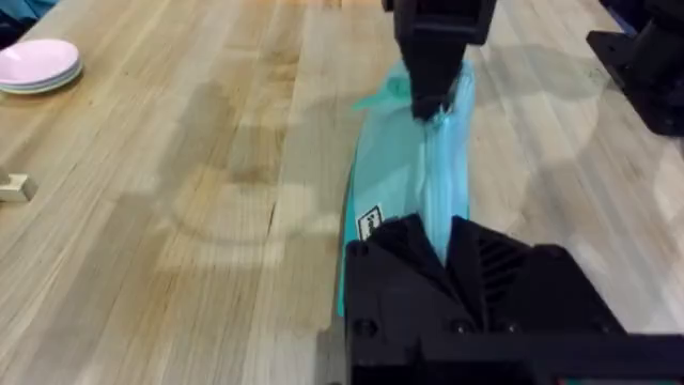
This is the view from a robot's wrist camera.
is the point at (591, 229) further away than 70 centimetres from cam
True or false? False
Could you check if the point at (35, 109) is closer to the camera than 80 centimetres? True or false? True
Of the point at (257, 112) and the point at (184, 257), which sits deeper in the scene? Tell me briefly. My answer is the point at (257, 112).
